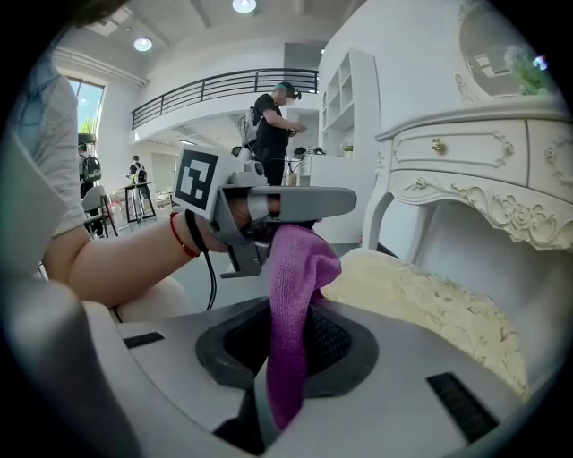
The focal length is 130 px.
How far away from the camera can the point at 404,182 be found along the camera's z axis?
0.309 metres

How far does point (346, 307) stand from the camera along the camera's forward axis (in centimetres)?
7.9

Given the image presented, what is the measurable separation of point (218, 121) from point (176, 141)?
2279 millimetres

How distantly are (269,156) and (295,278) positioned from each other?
1263 mm

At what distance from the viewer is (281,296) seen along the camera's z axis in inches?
3.29

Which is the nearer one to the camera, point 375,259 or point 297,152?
point 375,259

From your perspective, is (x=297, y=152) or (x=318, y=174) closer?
(x=318, y=174)

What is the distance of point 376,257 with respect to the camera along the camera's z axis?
0.210 m

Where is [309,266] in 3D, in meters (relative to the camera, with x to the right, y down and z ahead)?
(0.017, 0.030, 0.105)

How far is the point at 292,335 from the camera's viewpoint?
7.4cm

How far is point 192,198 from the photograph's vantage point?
10.9 centimetres

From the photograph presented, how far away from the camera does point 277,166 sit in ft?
4.002

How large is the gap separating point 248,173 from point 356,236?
48.98 inches

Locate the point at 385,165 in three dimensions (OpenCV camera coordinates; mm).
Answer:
(357, -234, 402)

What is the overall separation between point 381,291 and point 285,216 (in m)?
0.146

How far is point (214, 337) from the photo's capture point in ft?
0.142
